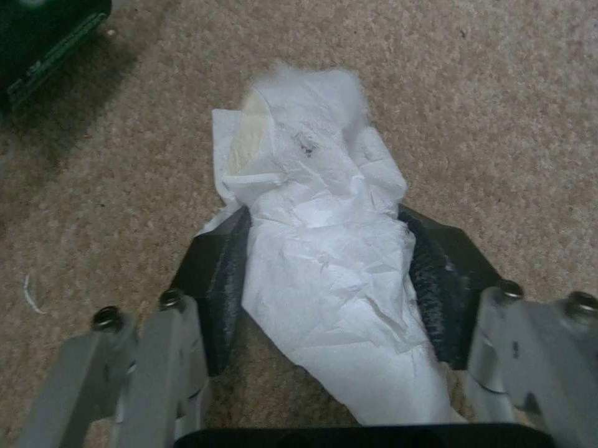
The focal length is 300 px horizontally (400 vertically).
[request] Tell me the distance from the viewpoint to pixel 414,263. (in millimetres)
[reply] 120
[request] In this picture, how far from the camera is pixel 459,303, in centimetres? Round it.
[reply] 10
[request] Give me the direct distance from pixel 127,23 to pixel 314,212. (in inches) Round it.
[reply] 7
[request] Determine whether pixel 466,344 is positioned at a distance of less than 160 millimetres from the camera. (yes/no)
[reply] yes
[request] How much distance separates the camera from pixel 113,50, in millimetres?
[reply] 189
